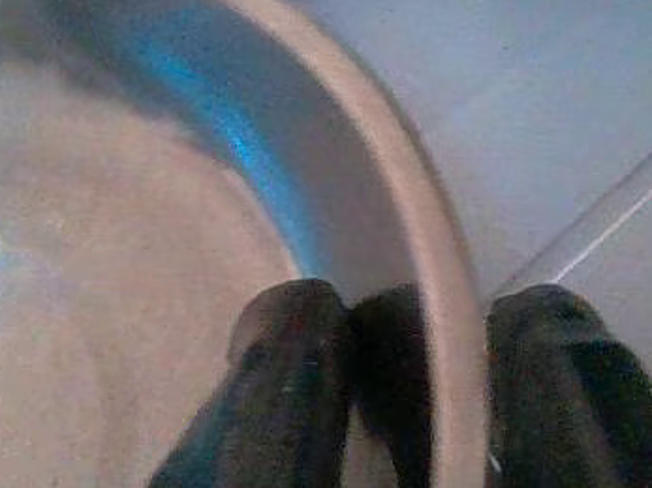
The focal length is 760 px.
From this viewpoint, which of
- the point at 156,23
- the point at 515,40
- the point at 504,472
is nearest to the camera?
the point at 504,472

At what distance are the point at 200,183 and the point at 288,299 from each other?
5.6cm

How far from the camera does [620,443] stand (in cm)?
6.5

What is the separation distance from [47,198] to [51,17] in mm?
32

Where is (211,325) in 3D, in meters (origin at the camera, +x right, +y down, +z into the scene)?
(-0.018, 0.013, 0.120)

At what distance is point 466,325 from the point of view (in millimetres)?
83

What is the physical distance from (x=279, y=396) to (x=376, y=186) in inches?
1.36

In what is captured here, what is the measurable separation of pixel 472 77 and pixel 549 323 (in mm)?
81

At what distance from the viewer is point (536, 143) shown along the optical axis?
0.431 ft

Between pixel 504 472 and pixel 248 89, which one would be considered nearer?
pixel 504 472

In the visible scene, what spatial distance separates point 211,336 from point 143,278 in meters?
0.019

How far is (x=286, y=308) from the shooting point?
0.274ft

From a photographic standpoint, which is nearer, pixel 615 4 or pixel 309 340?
pixel 309 340

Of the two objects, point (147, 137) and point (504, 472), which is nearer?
point (504, 472)

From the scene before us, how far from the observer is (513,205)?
0.123 meters

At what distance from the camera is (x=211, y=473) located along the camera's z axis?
0.064m

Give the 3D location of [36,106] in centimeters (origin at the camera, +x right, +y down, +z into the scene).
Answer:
(-5.5, -2.6, 14.5)

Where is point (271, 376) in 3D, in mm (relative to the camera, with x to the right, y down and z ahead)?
(-5, 13, 74)

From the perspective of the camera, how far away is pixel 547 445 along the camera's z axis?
6.9cm

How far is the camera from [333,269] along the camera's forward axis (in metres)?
0.114

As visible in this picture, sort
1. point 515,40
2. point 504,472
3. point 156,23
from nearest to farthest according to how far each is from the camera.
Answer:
point 504,472, point 156,23, point 515,40

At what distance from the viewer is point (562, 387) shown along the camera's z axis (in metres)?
0.070

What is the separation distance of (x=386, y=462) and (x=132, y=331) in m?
0.052
